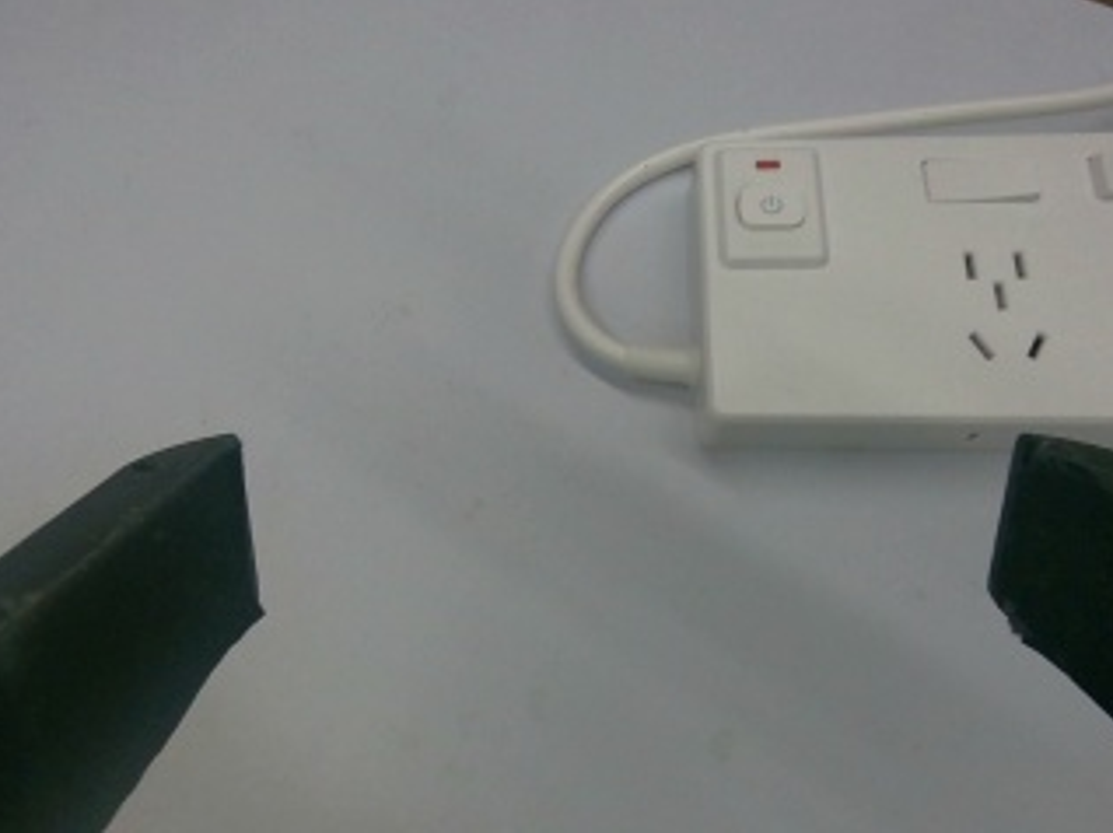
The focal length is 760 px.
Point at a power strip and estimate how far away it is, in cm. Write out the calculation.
Position in the image: (967, 288)
Opposite edges: (994, 138), (994, 446)
Size in the image = 446 − 138 = 308 px
True size ≈ 8.8 cm
Depth = focal length × true size / size in the image = 760 × 8.8 / 308 = 21.7 cm
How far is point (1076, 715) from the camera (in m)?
0.19
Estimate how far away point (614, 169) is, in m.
0.25
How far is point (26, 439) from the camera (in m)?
0.24
